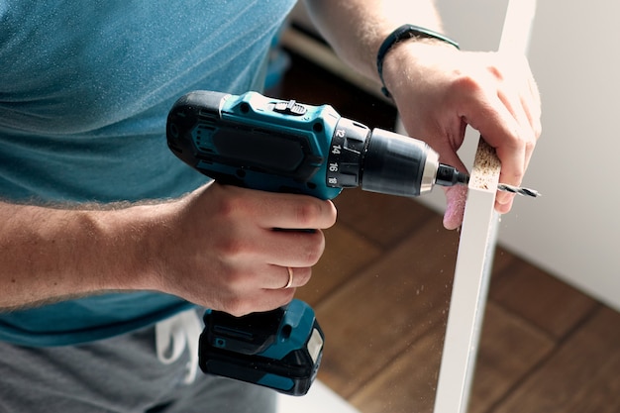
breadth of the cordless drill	19.2 centimetres
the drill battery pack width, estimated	5.5 centimetres
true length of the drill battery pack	9.3 centimetres
